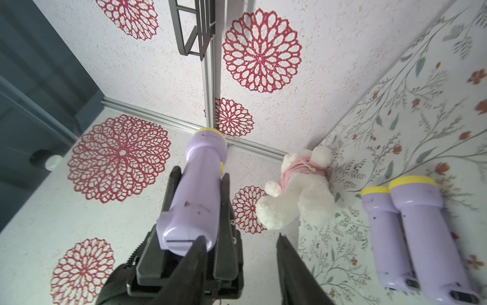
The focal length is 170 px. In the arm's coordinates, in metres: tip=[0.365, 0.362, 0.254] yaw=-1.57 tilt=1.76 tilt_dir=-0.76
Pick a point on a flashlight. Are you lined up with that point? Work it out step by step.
Flashlight: at (195, 190)
Spot straight below the gripper: (242, 246)
Offset right in the picture ≈ 0.020 m, after correcting for the viewing angle (in raw pixels, the point is left of the landing spot)
Offset up in the picture ≈ 0.017 m
Picture right, in the arm's axes = (cos(yaw), sin(yaw)) = (cos(-1.57), sin(-1.57)) = (0.001, -1.000)
Picture up, in the arm's axes = (-sin(yaw), cos(yaw)) = (1.000, 0.001)
Move = offset right * picture right + offset up * picture up = 0.020 * (0.001, -1.000) + 0.017 * (1.000, 0.001) = (0.017, -0.020) m
Target = tip + move = (0.365, 0.362) + (0.017, -0.020) = (0.382, 0.342) m
Distance to move = sqrt(0.017^2 + (-0.020)^2) = 0.026 m
Lined up (within 0.02 m)? 0.026 >= 0.02, so no
